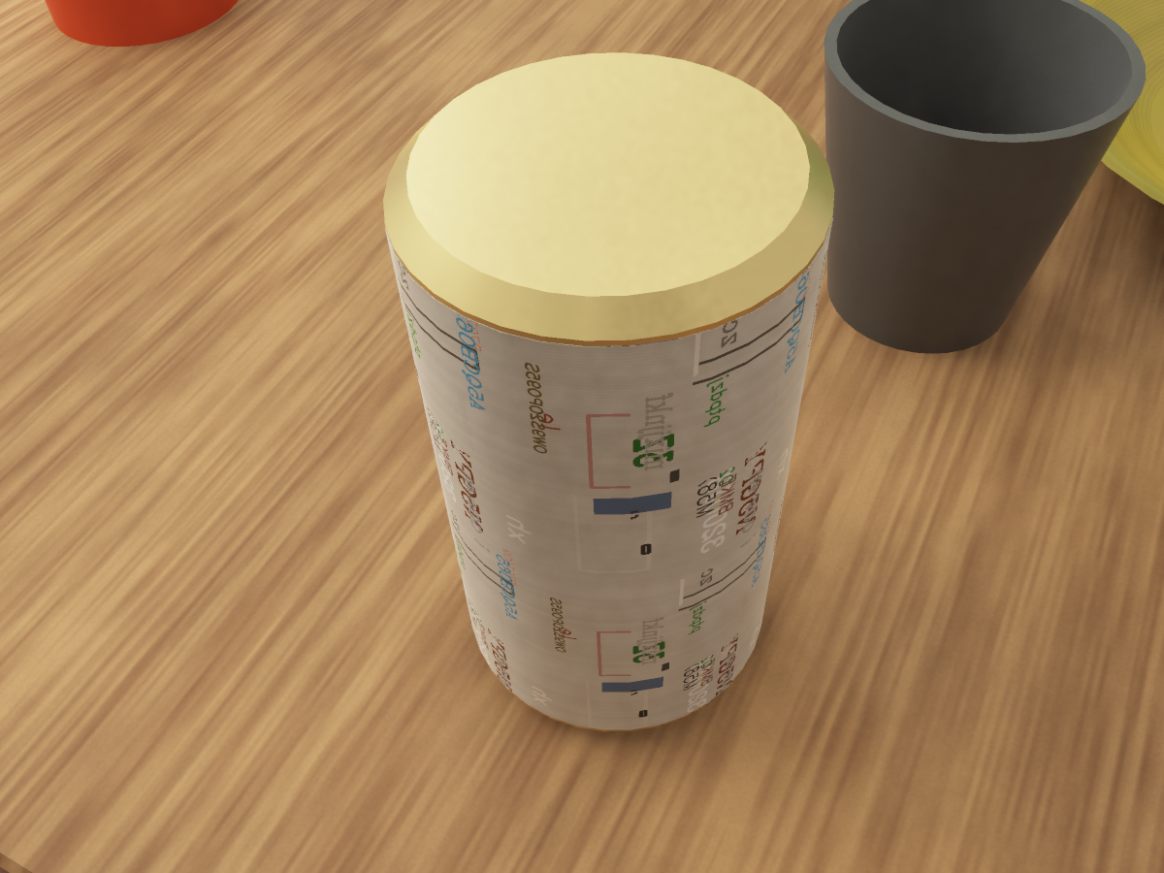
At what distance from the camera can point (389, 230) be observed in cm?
15.5

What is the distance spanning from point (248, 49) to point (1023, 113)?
0.921ft

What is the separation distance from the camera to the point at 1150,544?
0.840 feet

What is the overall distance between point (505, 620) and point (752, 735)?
0.06 meters

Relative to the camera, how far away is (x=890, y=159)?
25.0 cm

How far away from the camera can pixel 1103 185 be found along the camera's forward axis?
343 mm

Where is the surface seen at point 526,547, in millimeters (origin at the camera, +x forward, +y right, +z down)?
(181, -9, 18)

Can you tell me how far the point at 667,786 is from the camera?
22.2 centimetres

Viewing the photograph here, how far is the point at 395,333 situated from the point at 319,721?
0.12m

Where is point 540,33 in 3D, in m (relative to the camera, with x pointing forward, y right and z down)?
(0.414, -0.016, -0.153)

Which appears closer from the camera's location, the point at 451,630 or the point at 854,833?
the point at 854,833

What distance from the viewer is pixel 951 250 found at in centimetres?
26.4

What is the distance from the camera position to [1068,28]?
0.893ft

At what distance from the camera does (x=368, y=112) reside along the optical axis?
384mm

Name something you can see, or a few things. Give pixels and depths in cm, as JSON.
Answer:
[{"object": "cup", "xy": [953, 193], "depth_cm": 24.9}]

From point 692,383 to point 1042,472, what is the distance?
0.521 ft

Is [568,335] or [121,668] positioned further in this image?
[121,668]

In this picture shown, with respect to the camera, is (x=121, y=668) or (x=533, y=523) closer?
(x=533, y=523)
